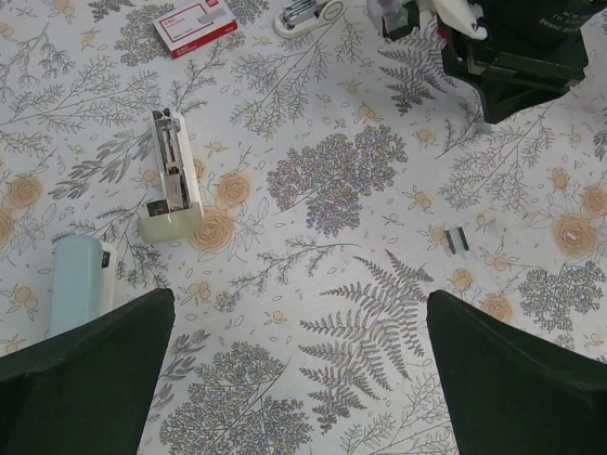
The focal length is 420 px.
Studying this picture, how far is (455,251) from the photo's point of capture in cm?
36.6

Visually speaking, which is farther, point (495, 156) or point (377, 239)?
point (495, 156)

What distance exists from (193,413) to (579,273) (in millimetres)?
351

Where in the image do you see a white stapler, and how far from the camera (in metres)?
(170, 173), 0.336 metres

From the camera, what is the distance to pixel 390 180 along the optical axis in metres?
0.380

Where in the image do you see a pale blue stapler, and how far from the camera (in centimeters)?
(77, 289), 32.0 centimeters

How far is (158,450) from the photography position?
0.315 meters

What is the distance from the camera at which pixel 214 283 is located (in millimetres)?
348

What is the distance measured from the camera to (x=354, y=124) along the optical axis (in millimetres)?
391

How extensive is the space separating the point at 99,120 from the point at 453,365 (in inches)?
14.45

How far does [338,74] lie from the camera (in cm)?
40.3

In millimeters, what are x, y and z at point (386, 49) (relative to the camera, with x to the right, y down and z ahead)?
(80, -173, 413)

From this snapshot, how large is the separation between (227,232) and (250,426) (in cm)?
15.8

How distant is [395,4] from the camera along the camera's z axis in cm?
26.2

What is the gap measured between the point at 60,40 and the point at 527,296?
481mm

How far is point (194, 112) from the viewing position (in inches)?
15.17

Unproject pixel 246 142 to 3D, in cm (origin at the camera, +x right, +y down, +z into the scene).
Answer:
(-5.1, -7.6, 38.1)

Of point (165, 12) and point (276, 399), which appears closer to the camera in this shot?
point (276, 399)

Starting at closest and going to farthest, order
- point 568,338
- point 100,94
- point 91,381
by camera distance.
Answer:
point 91,381, point 568,338, point 100,94

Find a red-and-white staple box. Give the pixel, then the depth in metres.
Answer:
(195,29), 0.392 metres
